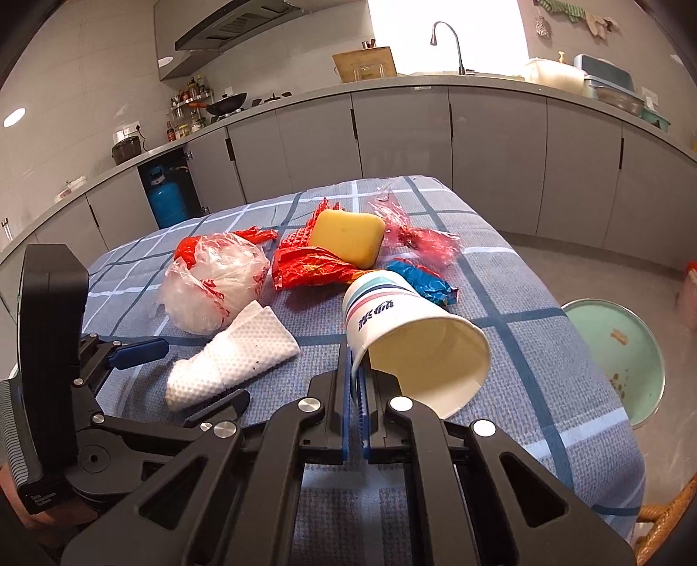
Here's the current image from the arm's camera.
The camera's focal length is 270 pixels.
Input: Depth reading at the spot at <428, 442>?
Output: It's 6.1 centimeters away.
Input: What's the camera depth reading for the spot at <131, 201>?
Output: 120.0 centimeters, roughly.
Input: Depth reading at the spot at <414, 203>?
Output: Estimated at 38.6 centimeters.
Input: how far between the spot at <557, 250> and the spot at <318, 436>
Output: 141.0 centimeters or so.
